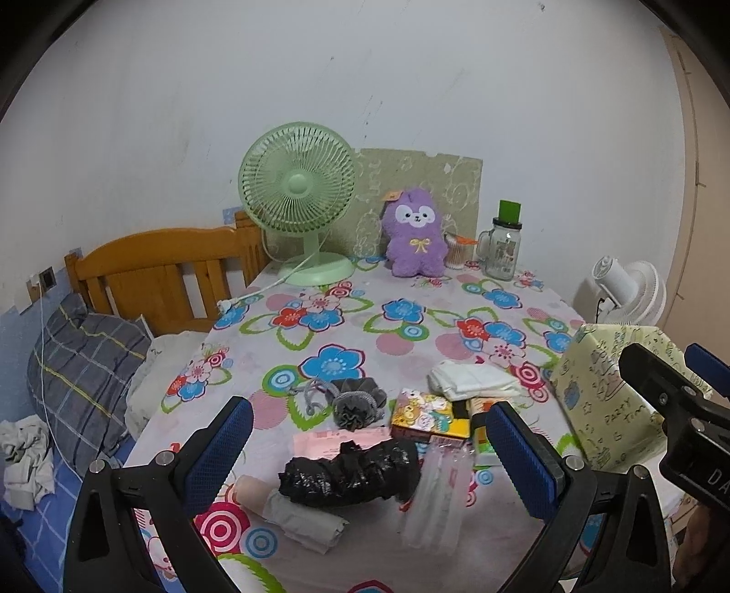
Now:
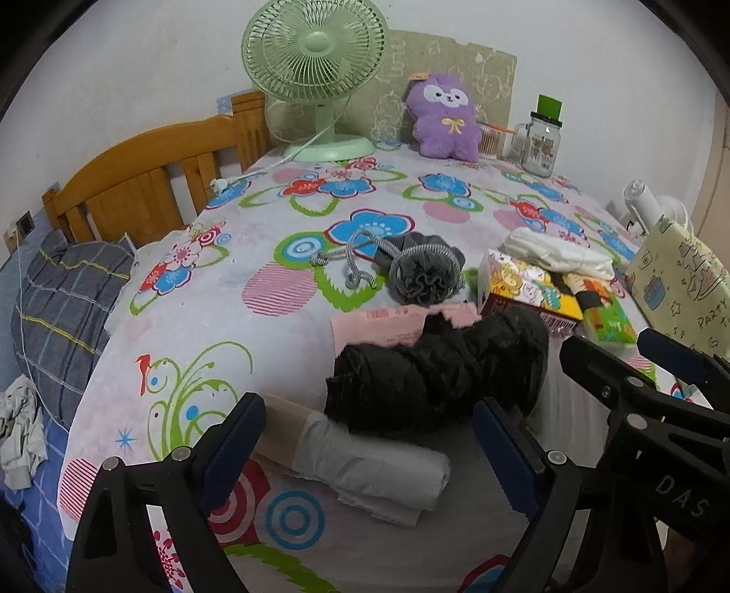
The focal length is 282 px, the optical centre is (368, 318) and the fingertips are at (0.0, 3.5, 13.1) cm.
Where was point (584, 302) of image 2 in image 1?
[476, 422]
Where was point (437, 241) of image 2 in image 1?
[364, 387]
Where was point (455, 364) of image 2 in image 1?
[351, 471]
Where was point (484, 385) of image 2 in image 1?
[369, 484]
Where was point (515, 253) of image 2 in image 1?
[431, 385]
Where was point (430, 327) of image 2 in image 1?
[343, 450]
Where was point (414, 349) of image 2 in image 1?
[330, 462]
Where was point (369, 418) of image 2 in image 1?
[298, 496]
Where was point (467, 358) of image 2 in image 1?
[358, 469]
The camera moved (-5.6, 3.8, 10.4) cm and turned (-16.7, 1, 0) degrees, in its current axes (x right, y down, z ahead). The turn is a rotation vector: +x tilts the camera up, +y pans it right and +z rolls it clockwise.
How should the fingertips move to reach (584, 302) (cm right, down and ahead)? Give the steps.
Same point in image 1: (476, 422)
Lens distortion: too large to triangulate
Depth by eye: about 15.7 cm
Right of the camera: about 15.5 cm
Down from the camera: about -1.2 cm
Offset = (right, down, depth) - fingertips = (15.5, -1.2, 15.7) - (0.0, 3.5, 13.1) = (15.5, -4.7, 2.6) cm
Between the fingers? no
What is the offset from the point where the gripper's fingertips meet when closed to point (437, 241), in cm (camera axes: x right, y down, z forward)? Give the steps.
Same point in image 1: (364, 387)
Lens distortion: small
With the camera's turn undone = (364, 387) rotated by (16.7, -1, 0) degrees = (359, 303)
Parallax in x = 359 - 437 = -78 px
Pixels from centre = 359 - 368 = -9 px
Depth = (focal length * move right - pixels from centre * move ahead) / parallax = (282 * (-5.6) - (-9) * 10.4) / (-78) = (-1579.2 - (-93.6)) / (-78) = -1485.6 / (-78) = 19.0 cm
Right of the camera: about 5.0 cm
Down from the camera: about -5.5 cm
Offset = (right, down, depth) - fingertips = (5.0, -5.5, 19.0) - (0.0, 3.5, 13.1) = (5.0, -9.0, 5.9) cm
Between the fingers? no
